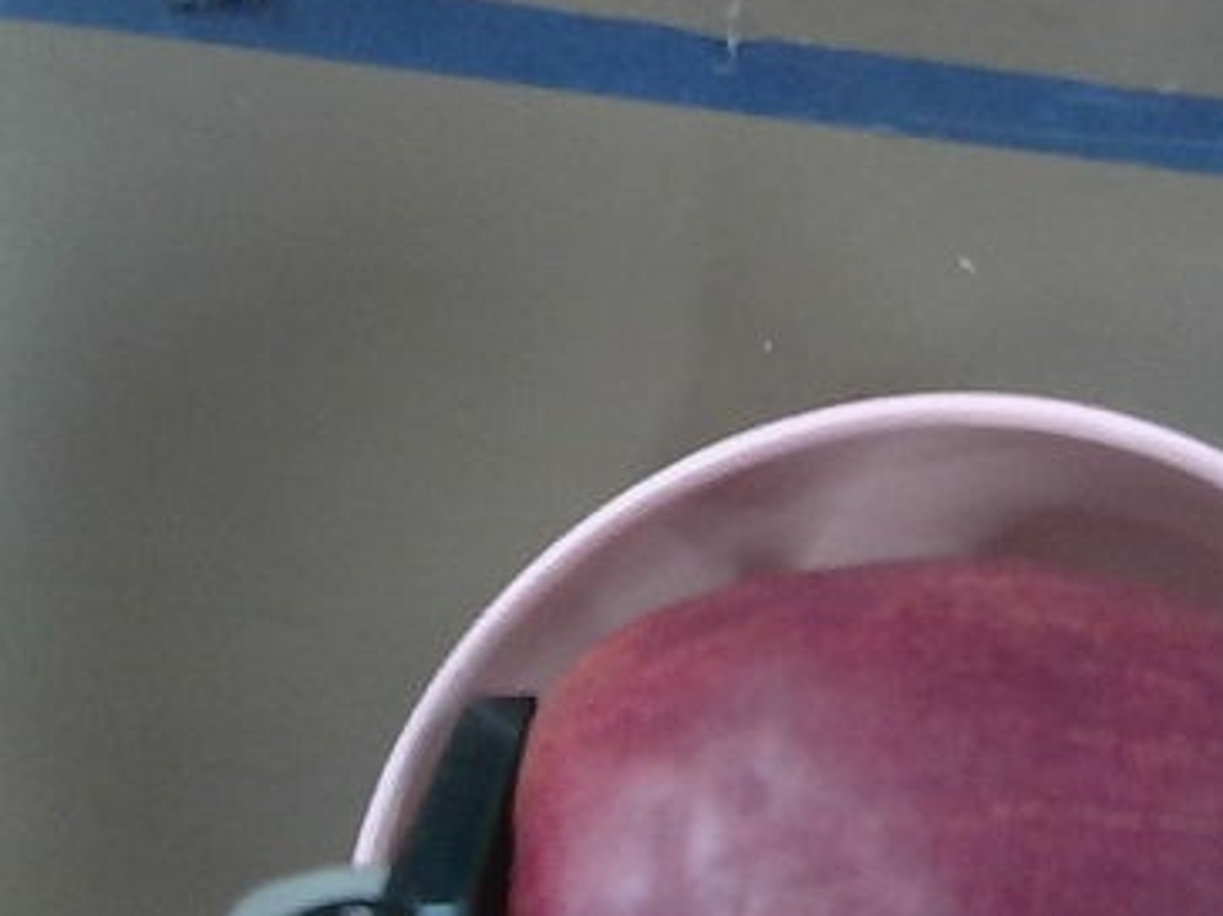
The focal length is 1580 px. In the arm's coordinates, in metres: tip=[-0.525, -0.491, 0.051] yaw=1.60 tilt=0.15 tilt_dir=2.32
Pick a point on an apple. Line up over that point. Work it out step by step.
Apple: at (938, 897)
Going straight down, the gripper lands at: (895, 784)
Offset right in the image ≈ -0.005 m, after correcting for the viewing angle (in raw pixels, the point is right of the landing spot)
Offset up in the image ≈ 0.008 m, after correcting for the viewing angle (in raw pixels, the point is below the landing spot)
Image right, in the arm's axes = (cos(yaw), sin(yaw)) = (cos(1.60), sin(1.60)) = (-0.029, 1.000)
Image up, in the arm's axes = (-sin(yaw), cos(yaw)) = (-1.000, -0.029)
Move = offset right · image right + offset up · image up = -0.005 · (-0.029, 1.000) + 0.008 · (-1.000, -0.029) = (-0.008, -0.005) m
Goal = tip + move = (-0.525, -0.491) + (-0.008, -0.005) = (-0.533, -0.496) m
Distance to move = √((-0.008)² + (-0.005)²) = 0.009 m
Already lined up (within 0.02 m)? 0.009 < 0.02, so yes
